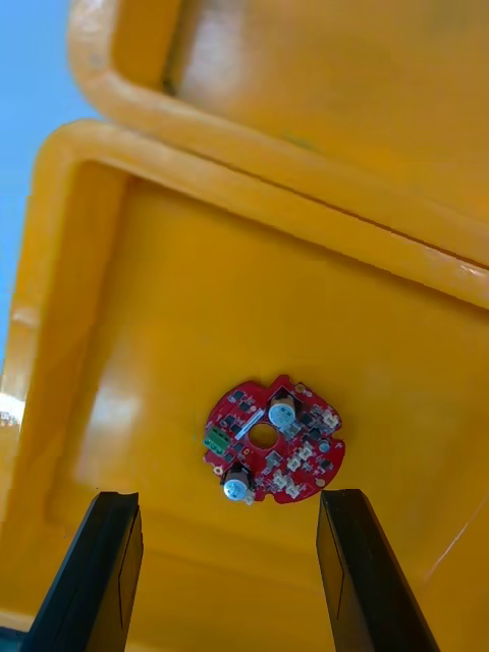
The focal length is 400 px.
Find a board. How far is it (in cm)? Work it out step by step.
Location: (273, 441)
Edges: (207, 448), (334, 433)
Size in the image = sqrt((334 - 207)**2 + (448 - 433)**2) = 128 px
Physical size ~ 8.3 cm
Depth = focal length * physical size / size in the image = 400 * 8.3 / 128 = 25.9 cm
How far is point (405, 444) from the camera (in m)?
0.275
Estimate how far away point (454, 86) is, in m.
0.199
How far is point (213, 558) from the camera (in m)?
0.316
